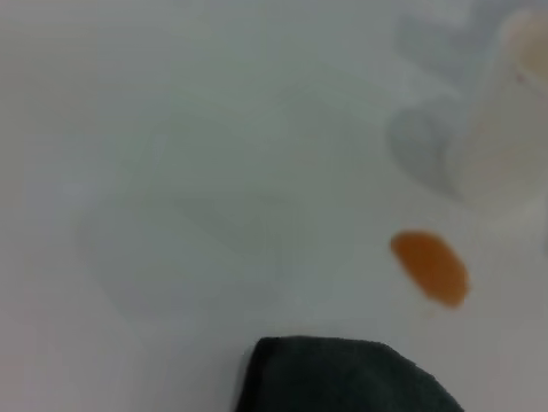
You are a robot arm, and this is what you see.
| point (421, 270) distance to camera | 32.1 cm. |
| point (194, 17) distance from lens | 39.6 cm. |
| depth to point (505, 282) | 33.1 cm. |
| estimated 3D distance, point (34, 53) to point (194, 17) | 9.8 cm. |
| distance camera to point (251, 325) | 27.5 cm. |
